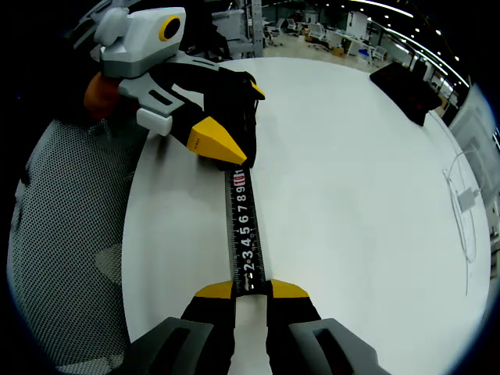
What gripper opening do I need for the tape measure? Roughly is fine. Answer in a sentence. A gripper closing on the tape measure needs an opening of about 0.02 metres.
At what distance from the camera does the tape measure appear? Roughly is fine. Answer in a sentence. Seen from the camera, the tape measure lies at a depth of 0.11 metres.
